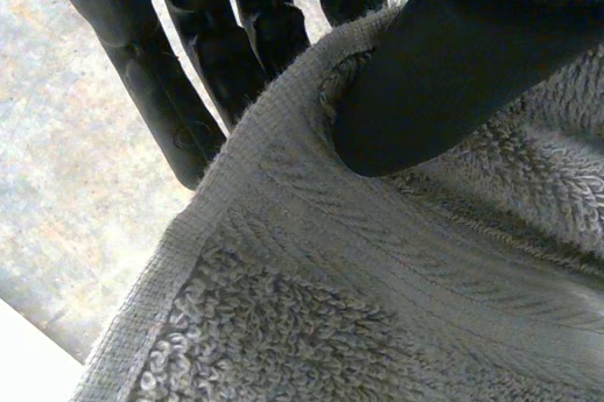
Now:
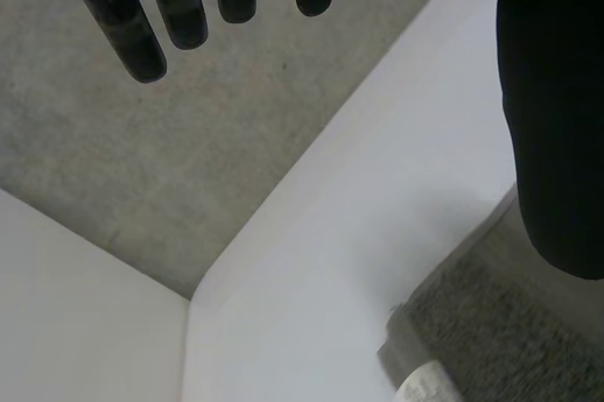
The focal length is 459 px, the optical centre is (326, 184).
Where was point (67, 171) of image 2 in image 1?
[21, 242]
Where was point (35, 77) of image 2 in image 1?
[14, 143]
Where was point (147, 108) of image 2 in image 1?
[122, 190]
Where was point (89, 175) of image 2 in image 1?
[44, 248]
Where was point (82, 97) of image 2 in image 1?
[57, 169]
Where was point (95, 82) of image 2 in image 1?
[75, 157]
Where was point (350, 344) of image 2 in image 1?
out of view
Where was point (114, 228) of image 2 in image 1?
[58, 308]
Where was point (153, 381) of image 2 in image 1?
out of view
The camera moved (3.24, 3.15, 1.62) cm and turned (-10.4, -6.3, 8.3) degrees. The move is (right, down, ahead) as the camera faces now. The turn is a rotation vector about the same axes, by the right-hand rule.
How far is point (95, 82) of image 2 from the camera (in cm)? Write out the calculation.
In image 1: (75, 157)
Lens distortion: small
With the camera's turn undone = (75, 157) rotated by (10.4, 6.3, -8.3) degrees = (126, 108)
Shift in x = 126 - 95 = 31 px
Pixels from centre = 126 - 326 = -200 px
Depth = (focal length * move right - pixels from centre * move ahead) / shift = (459 * 3.24 - (-200) * 1.62) / 31 = (1487.16 - (-324)) / 31 = 1811.16 / 31 = 58.4 cm
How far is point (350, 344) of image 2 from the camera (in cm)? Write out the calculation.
In image 1: out of view, so can't triangulate
Depth by eye: about 31.6 cm
